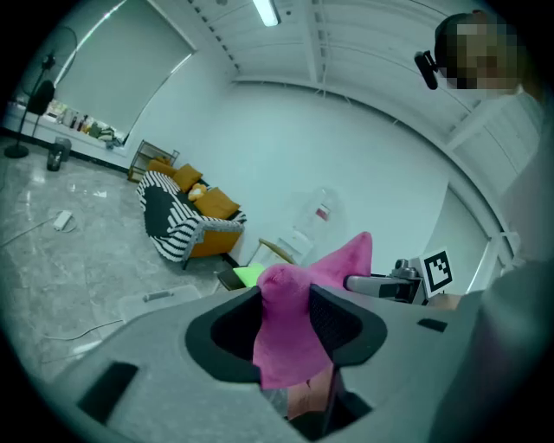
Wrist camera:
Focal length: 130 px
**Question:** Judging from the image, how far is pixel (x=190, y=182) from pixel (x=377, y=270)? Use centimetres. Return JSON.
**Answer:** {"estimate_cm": 255.5}

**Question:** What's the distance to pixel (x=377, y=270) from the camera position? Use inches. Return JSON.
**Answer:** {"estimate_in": 42.8}

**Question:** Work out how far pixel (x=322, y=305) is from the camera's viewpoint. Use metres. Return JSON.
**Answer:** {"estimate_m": 0.088}

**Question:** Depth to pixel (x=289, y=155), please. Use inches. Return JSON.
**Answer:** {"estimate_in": 56.4}

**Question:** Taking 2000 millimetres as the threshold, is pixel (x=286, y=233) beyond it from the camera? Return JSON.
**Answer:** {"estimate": false}

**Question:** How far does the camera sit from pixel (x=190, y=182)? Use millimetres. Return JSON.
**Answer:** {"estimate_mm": 1615}

